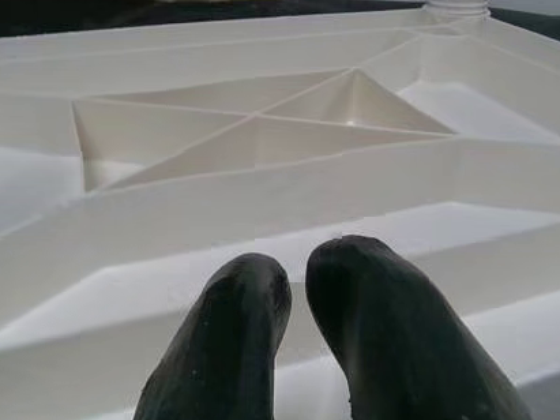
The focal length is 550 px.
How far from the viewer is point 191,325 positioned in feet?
0.24

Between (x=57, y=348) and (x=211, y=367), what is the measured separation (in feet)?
0.23

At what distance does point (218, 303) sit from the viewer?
0.245ft

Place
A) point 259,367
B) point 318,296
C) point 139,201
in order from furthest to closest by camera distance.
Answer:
point 139,201, point 318,296, point 259,367

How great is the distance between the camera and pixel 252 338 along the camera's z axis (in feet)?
0.23

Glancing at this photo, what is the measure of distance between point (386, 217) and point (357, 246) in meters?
0.12

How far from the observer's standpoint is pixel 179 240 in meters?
0.18

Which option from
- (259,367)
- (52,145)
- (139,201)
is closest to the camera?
(259,367)

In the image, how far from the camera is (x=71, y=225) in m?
0.17

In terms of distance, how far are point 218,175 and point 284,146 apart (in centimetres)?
4.8

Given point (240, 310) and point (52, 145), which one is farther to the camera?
point (52, 145)

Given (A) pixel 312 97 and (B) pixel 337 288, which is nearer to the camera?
(B) pixel 337 288

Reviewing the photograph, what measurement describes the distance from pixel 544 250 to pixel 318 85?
15.6 cm

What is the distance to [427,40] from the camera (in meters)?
0.35

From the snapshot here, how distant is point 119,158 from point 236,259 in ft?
0.57

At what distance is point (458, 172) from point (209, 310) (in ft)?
0.54

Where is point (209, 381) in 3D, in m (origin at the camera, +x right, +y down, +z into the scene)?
(-0.008, 0.020, 0.063)

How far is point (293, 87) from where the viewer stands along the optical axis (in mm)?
285

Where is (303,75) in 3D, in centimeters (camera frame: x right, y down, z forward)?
(1.2, -7.0, 28.6)

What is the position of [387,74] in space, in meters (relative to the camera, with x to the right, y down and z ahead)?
(0.064, -0.081, 0.329)

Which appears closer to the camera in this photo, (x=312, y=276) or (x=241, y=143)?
(x=312, y=276)

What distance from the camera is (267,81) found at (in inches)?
10.99

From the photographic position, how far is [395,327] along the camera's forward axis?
2.81 inches
